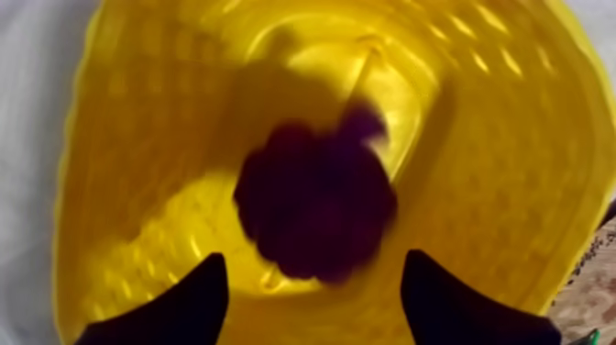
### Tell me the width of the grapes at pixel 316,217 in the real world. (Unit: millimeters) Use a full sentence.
Measured across, the grapes at pixel 316,217 comes to 93 mm.

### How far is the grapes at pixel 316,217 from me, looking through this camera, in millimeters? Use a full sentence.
The depth of the grapes at pixel 316,217 is 208 mm.

